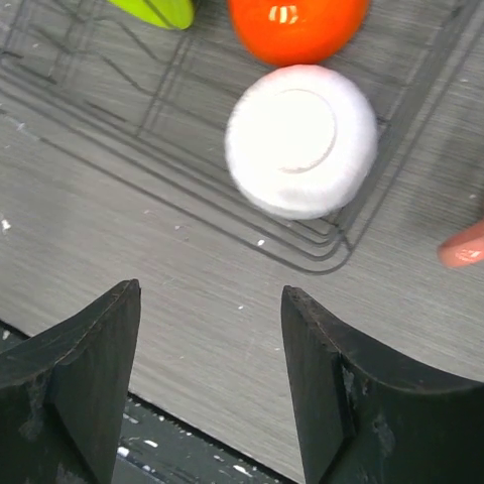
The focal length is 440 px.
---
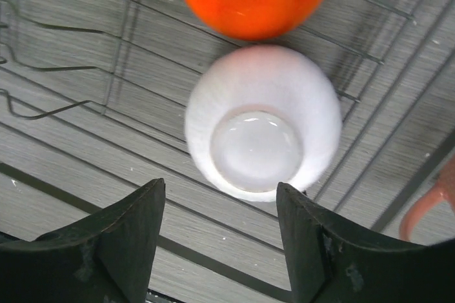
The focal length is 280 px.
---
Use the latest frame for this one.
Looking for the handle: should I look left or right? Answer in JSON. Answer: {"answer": "right"}
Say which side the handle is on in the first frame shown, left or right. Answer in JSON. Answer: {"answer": "right"}
